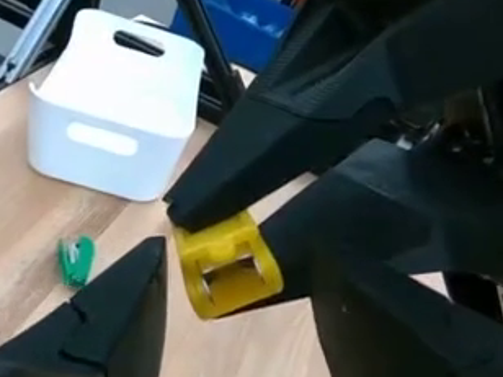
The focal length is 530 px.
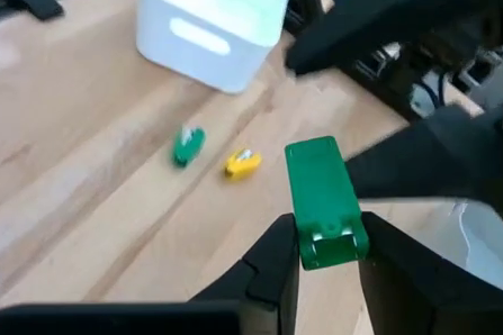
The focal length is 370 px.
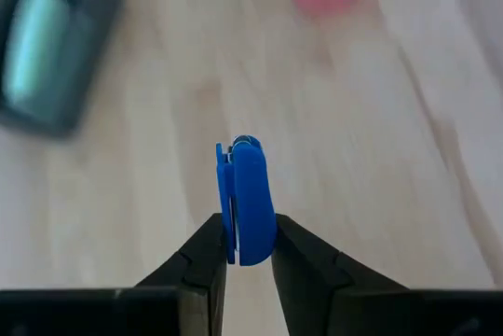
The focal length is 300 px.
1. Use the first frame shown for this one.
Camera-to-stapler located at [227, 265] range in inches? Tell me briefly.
Roughly 4.0 inches.
